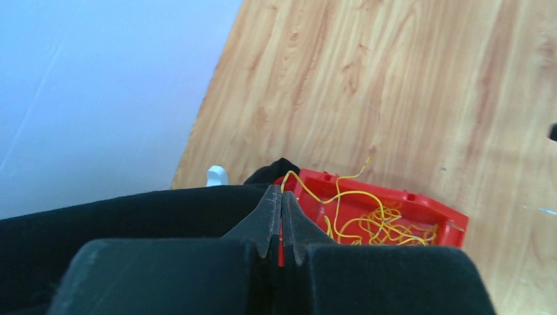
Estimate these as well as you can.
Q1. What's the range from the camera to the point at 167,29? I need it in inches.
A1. 17.9 inches.

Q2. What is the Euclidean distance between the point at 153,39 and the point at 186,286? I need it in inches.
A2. approx 19.4 inches

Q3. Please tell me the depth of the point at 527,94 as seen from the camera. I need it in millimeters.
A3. I'd say 328 millimeters.

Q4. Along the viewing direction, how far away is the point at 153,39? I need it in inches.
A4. Around 17.2 inches.

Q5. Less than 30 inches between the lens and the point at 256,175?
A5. yes

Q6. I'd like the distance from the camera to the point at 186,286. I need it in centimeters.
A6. I'd say 3.1 centimeters.

